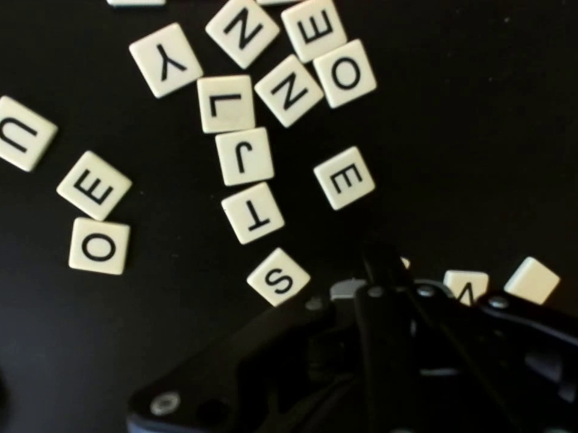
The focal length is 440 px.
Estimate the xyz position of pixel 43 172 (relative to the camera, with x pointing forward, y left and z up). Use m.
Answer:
(0.157, 0.086, 0.015)

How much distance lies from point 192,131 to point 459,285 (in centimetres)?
12.6

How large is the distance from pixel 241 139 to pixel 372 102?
5.2 centimetres

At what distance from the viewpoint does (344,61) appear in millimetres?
161

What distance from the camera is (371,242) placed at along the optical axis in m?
0.18

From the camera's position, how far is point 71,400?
17.7 centimetres

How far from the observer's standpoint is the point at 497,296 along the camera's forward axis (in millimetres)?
122

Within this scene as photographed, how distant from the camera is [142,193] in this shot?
0.535 ft

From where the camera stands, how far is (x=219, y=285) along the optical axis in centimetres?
17.4

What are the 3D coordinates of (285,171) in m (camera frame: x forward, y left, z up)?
(0.168, 0.001, 0.017)

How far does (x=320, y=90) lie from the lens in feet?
0.53

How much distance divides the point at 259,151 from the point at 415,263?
0.263 feet

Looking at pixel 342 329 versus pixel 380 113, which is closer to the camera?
pixel 342 329

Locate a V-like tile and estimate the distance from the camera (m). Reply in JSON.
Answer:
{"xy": [465, 285], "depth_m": 0.188}

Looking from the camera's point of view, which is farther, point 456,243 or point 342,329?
point 456,243

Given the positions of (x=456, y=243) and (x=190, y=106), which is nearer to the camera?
(x=190, y=106)

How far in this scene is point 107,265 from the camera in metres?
0.17

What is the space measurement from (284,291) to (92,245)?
2.93 inches
